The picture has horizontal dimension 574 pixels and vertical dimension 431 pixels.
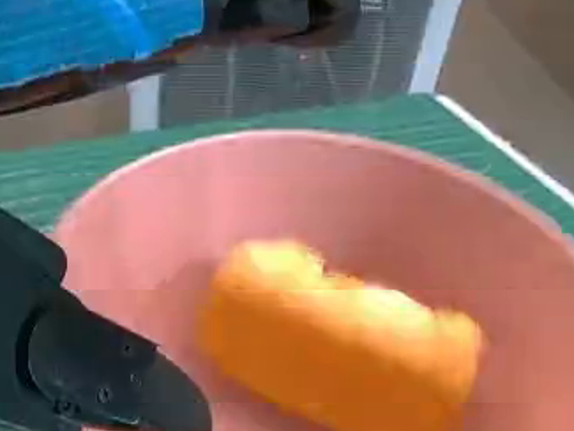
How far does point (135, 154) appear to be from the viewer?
0.447 m

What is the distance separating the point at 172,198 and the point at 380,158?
0.090m

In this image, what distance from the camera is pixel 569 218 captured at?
0.447 meters

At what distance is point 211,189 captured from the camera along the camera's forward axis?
28.1cm

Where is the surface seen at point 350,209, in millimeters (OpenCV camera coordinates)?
(27, -2, 303)

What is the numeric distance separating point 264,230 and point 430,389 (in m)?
0.097

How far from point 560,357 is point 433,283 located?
0.202 feet

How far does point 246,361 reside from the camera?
0.862ft

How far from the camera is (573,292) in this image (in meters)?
0.253

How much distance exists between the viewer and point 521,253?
272 millimetres

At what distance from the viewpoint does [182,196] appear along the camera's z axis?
27.3 centimetres

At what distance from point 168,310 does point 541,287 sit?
0.460ft

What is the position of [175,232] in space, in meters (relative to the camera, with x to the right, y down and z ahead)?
(-0.044, 0.007, 0.272)

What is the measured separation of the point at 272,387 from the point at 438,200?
10.3 centimetres

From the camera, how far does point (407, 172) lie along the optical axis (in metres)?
0.296

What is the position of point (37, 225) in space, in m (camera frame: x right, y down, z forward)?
(-0.139, 0.005, 0.375)

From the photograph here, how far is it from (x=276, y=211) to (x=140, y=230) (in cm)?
6.4

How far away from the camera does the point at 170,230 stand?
270mm
